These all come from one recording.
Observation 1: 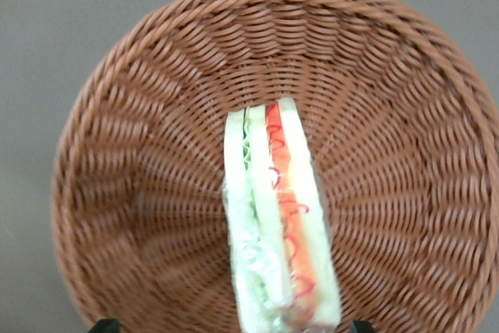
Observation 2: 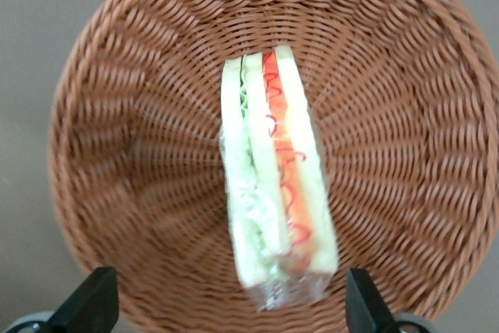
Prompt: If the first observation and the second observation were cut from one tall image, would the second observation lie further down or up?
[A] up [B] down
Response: B

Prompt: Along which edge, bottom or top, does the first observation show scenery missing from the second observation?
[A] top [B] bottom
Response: A

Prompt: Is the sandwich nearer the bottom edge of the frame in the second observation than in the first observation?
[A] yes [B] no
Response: B

